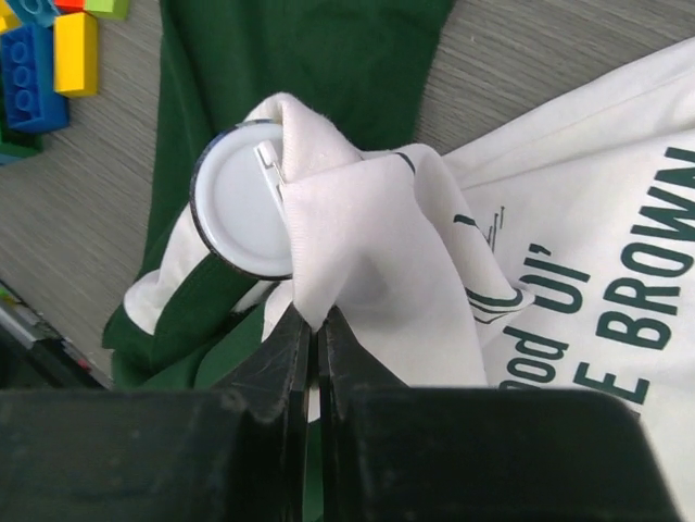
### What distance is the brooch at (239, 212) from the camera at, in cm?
Roughly 13.1 centimeters.

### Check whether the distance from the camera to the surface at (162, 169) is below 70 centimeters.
Yes.

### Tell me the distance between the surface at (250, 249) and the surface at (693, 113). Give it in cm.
Just about 20.4 centimeters.

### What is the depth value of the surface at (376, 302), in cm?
I'd say 14.2 centimeters.

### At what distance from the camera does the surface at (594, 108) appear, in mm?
Around 222 millimeters.

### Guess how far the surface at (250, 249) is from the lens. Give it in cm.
The camera is 13.1 centimeters from the surface at (250, 249).

